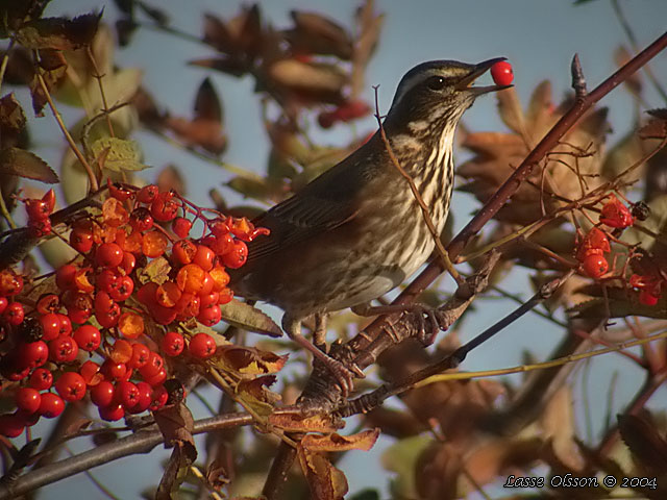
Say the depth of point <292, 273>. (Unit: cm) Close to 56.3 cm.
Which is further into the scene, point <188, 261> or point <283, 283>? Point <283, 283> is further.
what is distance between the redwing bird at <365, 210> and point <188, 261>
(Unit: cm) Looks like 17.0 cm.
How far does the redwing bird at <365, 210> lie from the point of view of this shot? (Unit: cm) The camera is 55.4 cm from the redwing bird at <365, 210>.
